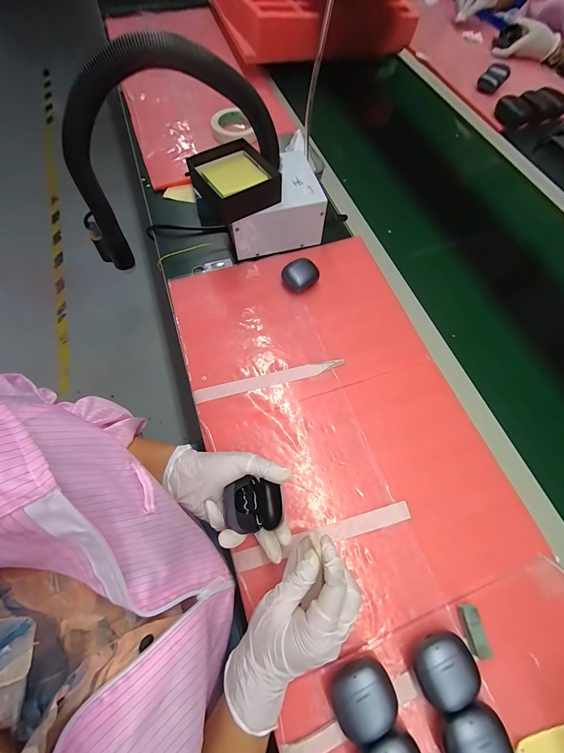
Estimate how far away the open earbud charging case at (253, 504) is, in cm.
31.3
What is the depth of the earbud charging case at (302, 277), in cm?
48.5
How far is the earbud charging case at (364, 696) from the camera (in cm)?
27.4
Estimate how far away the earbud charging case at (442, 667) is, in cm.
28.3
